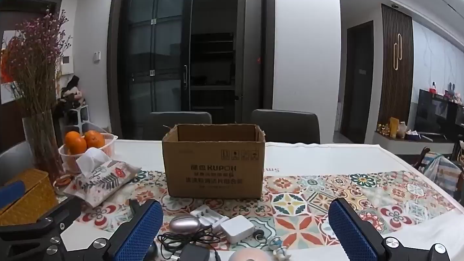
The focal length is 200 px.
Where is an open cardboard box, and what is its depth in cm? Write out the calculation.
Location: (213, 162)
Edge pixels: (163, 161), (264, 161)
Span in pixels = 264 - 163 = 101 px
True span ≈ 22.7 cm
Distance from the camera = focal length * true span / span in pixels = 200 * 22.7 / 101 = 45.0 cm
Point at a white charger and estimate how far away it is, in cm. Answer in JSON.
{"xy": [238, 227], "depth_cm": 35.3}
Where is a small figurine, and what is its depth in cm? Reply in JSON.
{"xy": [279, 249], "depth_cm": 30.6}
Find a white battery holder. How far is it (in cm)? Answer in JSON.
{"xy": [209, 216], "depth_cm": 40.3}
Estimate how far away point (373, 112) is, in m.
2.552
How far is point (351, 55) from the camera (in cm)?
315.0
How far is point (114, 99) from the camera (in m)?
1.634
